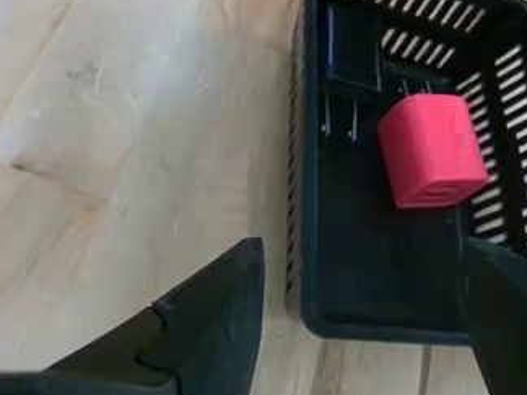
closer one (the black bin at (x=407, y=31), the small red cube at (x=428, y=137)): The small red cube
